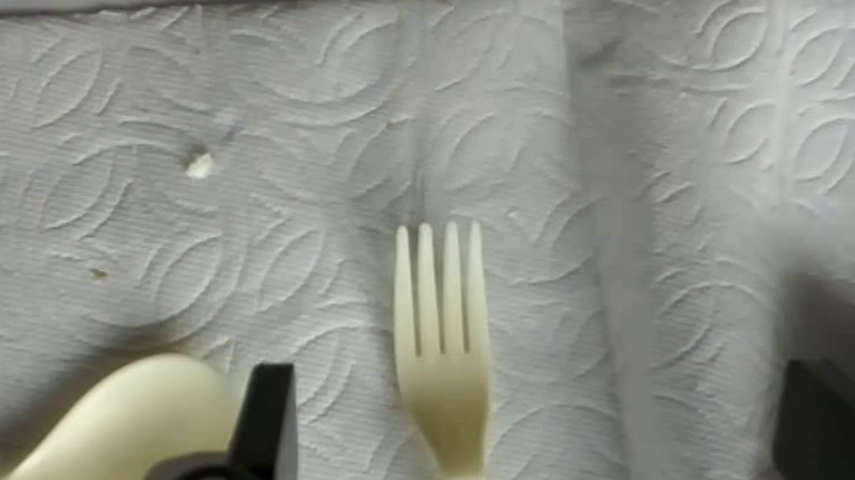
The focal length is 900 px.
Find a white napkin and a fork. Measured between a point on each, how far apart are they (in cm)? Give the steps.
White napkin: at (756, 166), depth ≈ 23.4 cm
Fork: at (440, 338), depth ≈ 22.7 cm
Difference in the image plane ≈ 9.4 cm
Depth difference = 23.4 - 22.7 = 0.7 cm
Straight-line distance = sqrt(difference in the image plane^2 + depth difference^2) = sqrt(9.4^2 + 0.7^2) = 9.4 cm
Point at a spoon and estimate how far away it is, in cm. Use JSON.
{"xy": [155, 411], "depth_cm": 21.3}
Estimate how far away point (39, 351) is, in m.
0.218
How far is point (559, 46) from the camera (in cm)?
24.3
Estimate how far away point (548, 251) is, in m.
0.236
